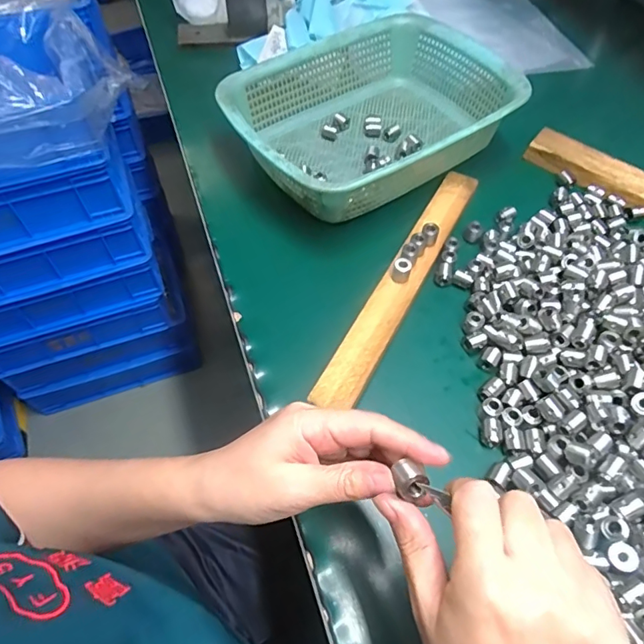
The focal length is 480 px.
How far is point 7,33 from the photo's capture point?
799 mm

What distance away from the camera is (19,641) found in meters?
0.202

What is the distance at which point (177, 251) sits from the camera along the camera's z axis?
51.62 inches

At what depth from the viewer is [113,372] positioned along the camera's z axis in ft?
3.788

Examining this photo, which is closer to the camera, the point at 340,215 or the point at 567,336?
the point at 567,336

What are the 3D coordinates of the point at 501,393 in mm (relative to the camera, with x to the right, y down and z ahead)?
(145, 57, 386)

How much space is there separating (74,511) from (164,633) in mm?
96

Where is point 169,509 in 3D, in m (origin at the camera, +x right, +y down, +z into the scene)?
(-0.086, 0.106, 0.275)

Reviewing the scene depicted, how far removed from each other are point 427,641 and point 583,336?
27.4 centimetres

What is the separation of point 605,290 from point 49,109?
0.683 metres

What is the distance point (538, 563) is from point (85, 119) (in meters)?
0.731

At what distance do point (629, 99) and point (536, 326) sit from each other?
2.459ft

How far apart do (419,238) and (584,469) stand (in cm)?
23.6

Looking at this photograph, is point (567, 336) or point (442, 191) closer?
point (567, 336)

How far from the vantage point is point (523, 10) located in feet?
2.660

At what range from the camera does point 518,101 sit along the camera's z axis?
0.498 metres

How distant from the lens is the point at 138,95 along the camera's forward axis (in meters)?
1.658

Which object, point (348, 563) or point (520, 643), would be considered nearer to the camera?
point (520, 643)

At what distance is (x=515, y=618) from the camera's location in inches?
7.54

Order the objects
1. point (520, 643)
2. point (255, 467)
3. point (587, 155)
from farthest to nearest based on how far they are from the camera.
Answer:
point (587, 155), point (255, 467), point (520, 643)

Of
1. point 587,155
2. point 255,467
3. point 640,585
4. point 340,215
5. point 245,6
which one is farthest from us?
point 245,6

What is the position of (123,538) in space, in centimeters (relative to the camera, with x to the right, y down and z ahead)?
(-12.4, 13.5, 30.3)

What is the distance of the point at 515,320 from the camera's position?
415 mm
